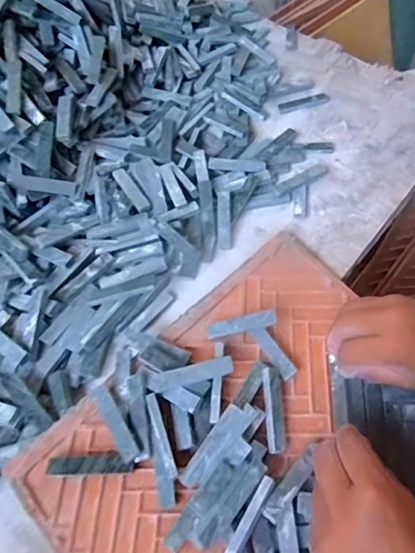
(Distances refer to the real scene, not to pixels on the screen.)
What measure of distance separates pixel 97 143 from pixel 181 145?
0.09 m

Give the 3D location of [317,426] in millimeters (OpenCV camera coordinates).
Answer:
(94, 118, 408)

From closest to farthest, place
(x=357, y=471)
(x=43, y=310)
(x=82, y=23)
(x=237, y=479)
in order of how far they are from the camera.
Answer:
(x=357, y=471) < (x=237, y=479) < (x=43, y=310) < (x=82, y=23)

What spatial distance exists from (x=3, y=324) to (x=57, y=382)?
7.9 centimetres

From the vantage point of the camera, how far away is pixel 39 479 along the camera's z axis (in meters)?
0.42

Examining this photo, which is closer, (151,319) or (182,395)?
(182,395)

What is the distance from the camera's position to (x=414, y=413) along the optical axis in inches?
15.50

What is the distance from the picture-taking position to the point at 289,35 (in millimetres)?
627

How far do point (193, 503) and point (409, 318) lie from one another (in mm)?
205

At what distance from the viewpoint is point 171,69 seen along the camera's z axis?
0.60 m

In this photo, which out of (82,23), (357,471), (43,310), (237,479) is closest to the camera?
(357,471)

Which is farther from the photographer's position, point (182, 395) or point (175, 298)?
point (175, 298)

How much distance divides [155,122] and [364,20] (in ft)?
2.06

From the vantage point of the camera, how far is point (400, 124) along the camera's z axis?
51.9cm

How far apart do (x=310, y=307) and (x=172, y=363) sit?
0.13 meters

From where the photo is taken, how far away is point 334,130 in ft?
1.77

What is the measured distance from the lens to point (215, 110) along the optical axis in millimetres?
572

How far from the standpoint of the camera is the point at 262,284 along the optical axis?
0.46 m

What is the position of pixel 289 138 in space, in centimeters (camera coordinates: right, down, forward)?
(9.8, -16.3, 53.5)

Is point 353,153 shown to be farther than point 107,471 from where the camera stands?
Yes

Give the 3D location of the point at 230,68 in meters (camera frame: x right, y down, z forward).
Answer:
(0.032, -0.278, 0.609)

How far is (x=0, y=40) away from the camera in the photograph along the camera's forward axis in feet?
1.78

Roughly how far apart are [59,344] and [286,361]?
0.20 m
